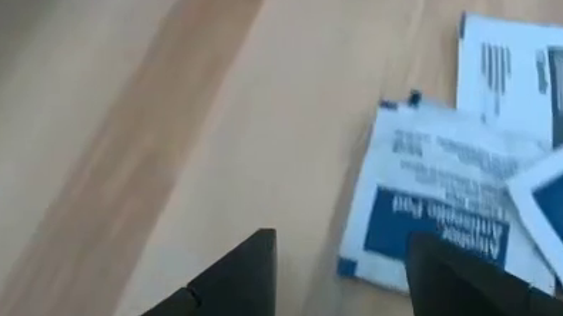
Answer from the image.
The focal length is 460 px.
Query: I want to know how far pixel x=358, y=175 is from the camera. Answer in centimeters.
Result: approximately 13.0 cm
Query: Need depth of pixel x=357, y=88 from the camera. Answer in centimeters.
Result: approximately 14.2 cm
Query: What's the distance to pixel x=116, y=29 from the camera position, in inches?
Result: approximately 6.0 in
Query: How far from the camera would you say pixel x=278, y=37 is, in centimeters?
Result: approximately 14.9 cm
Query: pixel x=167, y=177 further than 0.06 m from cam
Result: yep
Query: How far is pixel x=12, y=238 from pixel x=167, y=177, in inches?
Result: approximately 1.7 in
